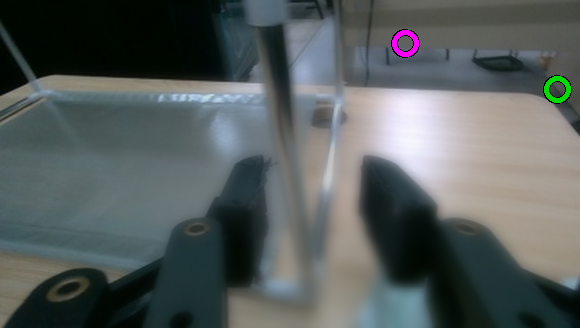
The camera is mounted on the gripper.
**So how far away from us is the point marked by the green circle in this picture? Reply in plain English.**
The z-distance from the camera to the point marked by the green circle is 1.60 m.

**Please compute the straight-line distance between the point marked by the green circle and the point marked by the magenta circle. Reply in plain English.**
The estimated distance from the point marked by the magenta circle to the point marked by the green circle is 0.96 m.

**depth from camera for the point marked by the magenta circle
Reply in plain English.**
Along the camera's viewing axis, the point marked by the magenta circle is 1.37 m out.

